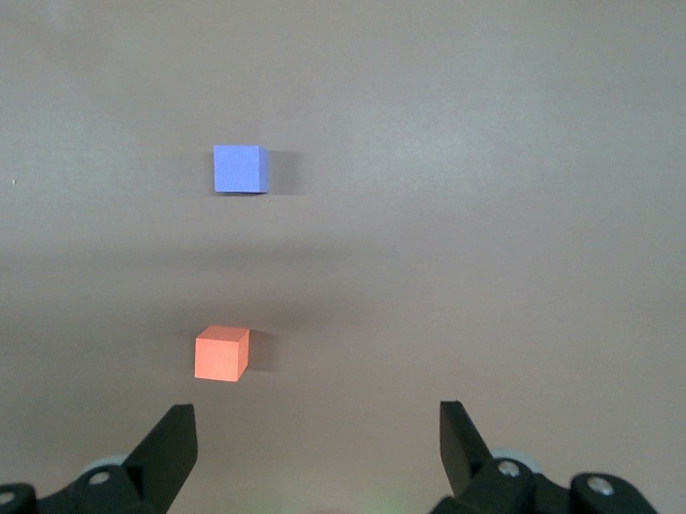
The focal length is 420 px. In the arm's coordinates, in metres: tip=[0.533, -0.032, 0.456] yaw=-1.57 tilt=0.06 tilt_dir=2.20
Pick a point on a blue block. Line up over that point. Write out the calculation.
Blue block: at (241, 166)
Where the gripper would land: (349, 252)
Offset right in the picture ≈ -0.138 m
Offset up in the picture ≈ 0.123 m
Picture right, in the arm's axes = (cos(yaw), sin(yaw)) = (cos(-1.57), sin(-1.57)) = (0.001, -1.000)
Picture up, in the arm's axes = (-sin(yaw), cos(yaw)) = (1.000, 0.001)
Move = offset right × picture right + offset up × picture up = -0.138 × (0.001, -1.000) + 0.123 × (1.000, 0.001) = (0.123, 0.138) m
New position = tip + move = (0.533, -0.032) + (0.123, 0.138) = (0.656, 0.106) m
Distance to move = √(0.123² + 0.138²) = 0.185 m
Already lined up (within 0.02 m)? 0.185 ≥ 0.02, so no
